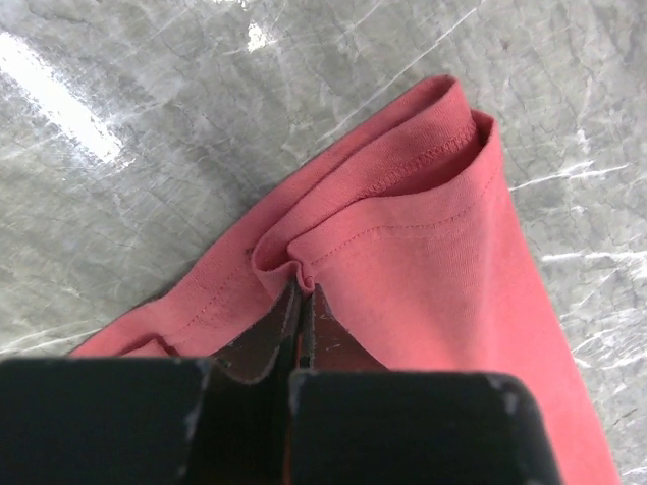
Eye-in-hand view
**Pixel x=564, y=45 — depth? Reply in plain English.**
Pixel x=564, y=45 appears at a camera distance of 0.152 m.

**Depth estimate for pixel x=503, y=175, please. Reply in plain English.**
In this image, the depth of pixel x=503, y=175 is roughly 0.159 m.

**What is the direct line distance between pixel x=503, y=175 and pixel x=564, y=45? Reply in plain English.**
The estimated distance from pixel x=564, y=45 to pixel x=503, y=175 is 0.054 m.

